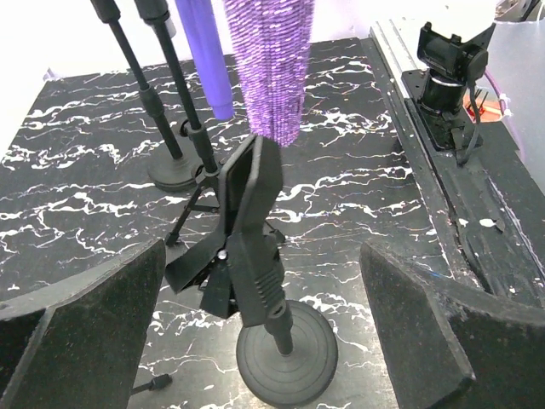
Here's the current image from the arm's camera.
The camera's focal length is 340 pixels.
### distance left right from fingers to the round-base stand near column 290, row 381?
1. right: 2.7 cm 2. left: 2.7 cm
1

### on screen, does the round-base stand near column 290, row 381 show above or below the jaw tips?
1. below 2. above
1

